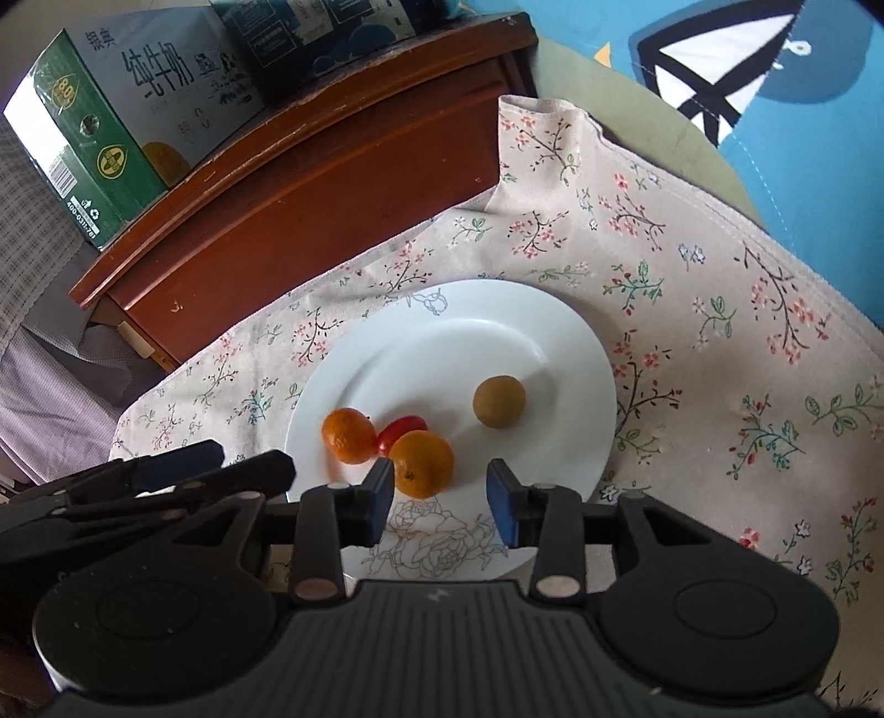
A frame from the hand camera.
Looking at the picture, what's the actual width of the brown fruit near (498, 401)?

Probably around 0.028 meters.

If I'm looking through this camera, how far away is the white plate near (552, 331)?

It's about 0.237 meters away.

